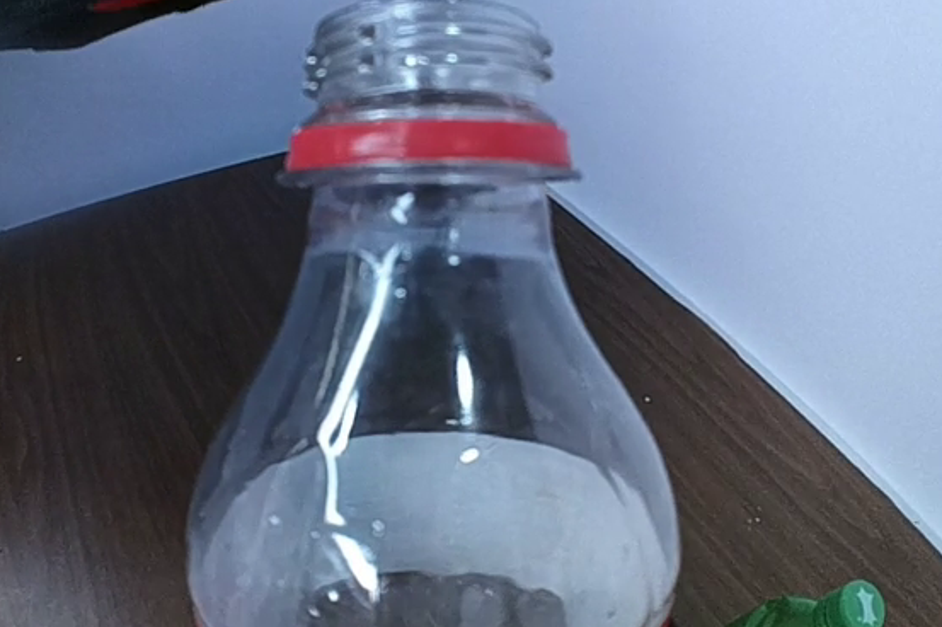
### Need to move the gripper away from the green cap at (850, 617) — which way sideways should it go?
left

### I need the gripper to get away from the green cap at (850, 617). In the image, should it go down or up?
up

